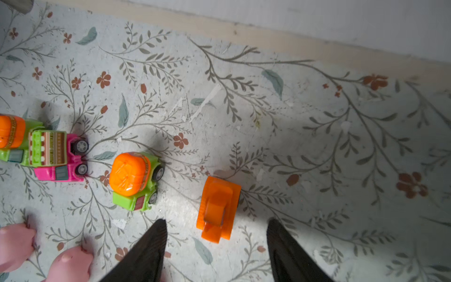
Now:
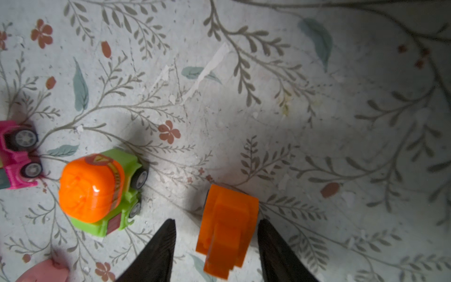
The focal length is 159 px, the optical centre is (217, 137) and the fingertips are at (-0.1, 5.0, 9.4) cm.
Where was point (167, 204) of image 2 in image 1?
[176, 194]
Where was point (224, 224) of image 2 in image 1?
[215, 198]
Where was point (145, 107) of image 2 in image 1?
[165, 124]
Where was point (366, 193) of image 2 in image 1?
[318, 182]
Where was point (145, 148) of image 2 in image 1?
[163, 152]
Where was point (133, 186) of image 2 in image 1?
[154, 178]
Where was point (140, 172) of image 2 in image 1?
[159, 168]
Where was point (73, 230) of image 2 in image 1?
[102, 219]
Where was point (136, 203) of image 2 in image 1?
[154, 192]
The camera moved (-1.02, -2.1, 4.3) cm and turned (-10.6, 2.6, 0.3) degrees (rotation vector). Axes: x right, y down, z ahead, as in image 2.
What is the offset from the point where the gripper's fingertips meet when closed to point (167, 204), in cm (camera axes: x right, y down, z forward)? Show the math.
Same point in image 1: (176, 194)
Lens distortion: small
Corrected for the turn = (176, 194) rotated by (10.6, -2.6, -0.3) degrees = (171, 163)
Shift in y = 163 - 204 = -41 px
Pixels from centre = 163 - 137 = 26 px
Depth = (focal length * move down - pixels from centre * move ahead) / shift = (159 * (-2.1) - 26 * 4.3) / (-41) = (-333.9 - 111.8) / (-41) = -445.7 / (-41) = 10.9 cm
Right of the camera ~ -3.5 cm
Down from the camera ~ 4.3 cm
Offset = (right, down, depth) - fingertips = (-3.5, 4.3, 10.9) - (-0.1, 5.0, 9.4) = (-3.4, -0.7, 1.5) cm
Between the fingers? no
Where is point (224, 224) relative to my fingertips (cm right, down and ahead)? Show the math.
Same point in image 1: (215, 198)
Lens distortion: small
Corrected for the turn = (215, 198) rotated by (10.6, -2.6, -0.3) degrees = (208, 166)
Shift in y = 166 - 224 = -58 px
Pixels from centre = 166 - 137 = 29 px
Depth = (focal length * move down - pixels from centre * move ahead) / shift = (159 * (-2.1) - 29 * 4.3) / (-58) = (-333.9 - 124.7) / (-58) = -458.6 / (-58) = 7.9 cm
Right of the camera ~ 0.4 cm
Down from the camera ~ 4.1 cm
Offset = (right, down, depth) - fingertips = (0.4, 4.1, 7.9) - (-0.1, 5.0, 9.4) = (0.5, -0.9, -1.5) cm
Between the fingers? maybe
